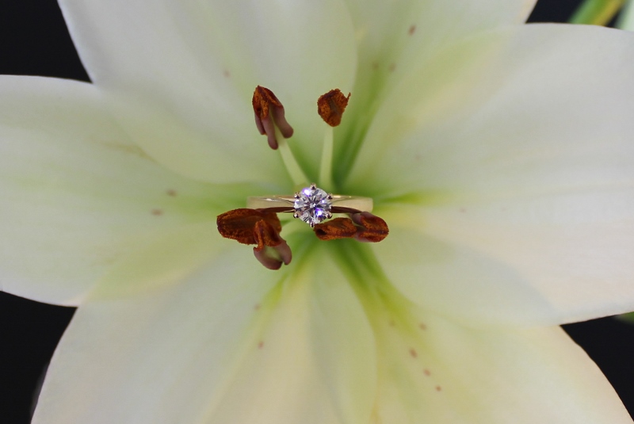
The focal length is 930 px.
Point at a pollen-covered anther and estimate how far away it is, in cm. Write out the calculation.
Location: (257, 234)
Edge pixels: (224, 212), (291, 258)
Span in the image = sqrt((291 - 224)^2 + (258 - 212)^2) = 81 px
True span: about 1.3 cm
Distance from the camera = focal length * true span / span in the image = 930 * 1.3 / 81 = 14.9 cm
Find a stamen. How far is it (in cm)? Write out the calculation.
Location: (276, 130)
Edge pixels: (257, 86), (300, 185)
Span in the image = sqrt((300 - 257)^2 + (185 - 86)^2) = 108 px
True span: about 1.8 cm
Distance from the camera = focal length * true span / span in the image = 930 * 1.8 / 108 = 15.5 cm
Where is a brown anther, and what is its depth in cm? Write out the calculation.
Location: (353, 228)
Edge pixels: (313, 229), (387, 227)
Span in the image = sqrt((387 - 313)^2 + (229 - 227)^2) = 74 px
True span: about 1.2 cm
Distance from the camera = focal length * true span / span in the image = 930 * 1.2 / 74 = 15.1 cm
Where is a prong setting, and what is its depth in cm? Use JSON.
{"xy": [313, 205], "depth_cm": 15.5}
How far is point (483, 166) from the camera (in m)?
0.153
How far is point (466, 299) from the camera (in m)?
0.155
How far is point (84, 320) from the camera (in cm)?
15.0
